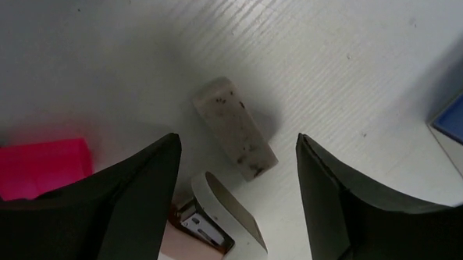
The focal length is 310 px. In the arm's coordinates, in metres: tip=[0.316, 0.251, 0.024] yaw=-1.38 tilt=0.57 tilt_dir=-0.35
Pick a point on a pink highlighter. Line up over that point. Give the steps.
Pink highlighter: at (33, 169)
Going straight down, the gripper lands at: (236, 139)
Gap right in the image: about -0.088 m
Gap up in the image: about 0.000 m
Image right, in the arm's axes = (cos(yaw), sin(yaw)) = (cos(-1.38), sin(-1.38)) = (0.190, -0.982)
Image up, in the arm's axes = (-sin(yaw), cos(yaw)) = (0.982, 0.190)
Move = gap right * image right + gap up * image up = -0.088 * (0.190, -0.982) + 0.000 * (0.982, 0.190) = (-0.017, 0.086) m
Target = tip + move = (0.316, 0.251) + (-0.017, 0.086) = (0.299, 0.337) m
Length of the move = sqrt((-0.017)^2 + 0.086^2) = 0.088 m
Lined up before moving (within 0.02 m)? 0.088 >= 0.02, so no
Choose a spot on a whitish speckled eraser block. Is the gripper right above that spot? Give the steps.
Whitish speckled eraser block: at (217, 103)
Going straight down, the gripper lands at: (236, 139)
Gap right in the image: about -0.009 m
Gap up in the image: about 0.020 m
Image right, in the arm's axes = (cos(yaw), sin(yaw)) = (cos(-1.38), sin(-1.38)) = (0.190, -0.982)
Image up, in the arm's axes = (-sin(yaw), cos(yaw)) = (0.982, 0.190)
Move = gap right * image right + gap up * image up = -0.009 * (0.190, -0.982) + 0.020 * (0.982, 0.190) = (0.018, 0.013) m
Target = tip + move = (0.316, 0.251) + (0.018, 0.013) = (0.334, 0.264) m
Length of the move = sqrt(0.018^2 + 0.013^2) = 0.022 m
Lined up (within 0.02 m)? 0.022 >= 0.02, so no
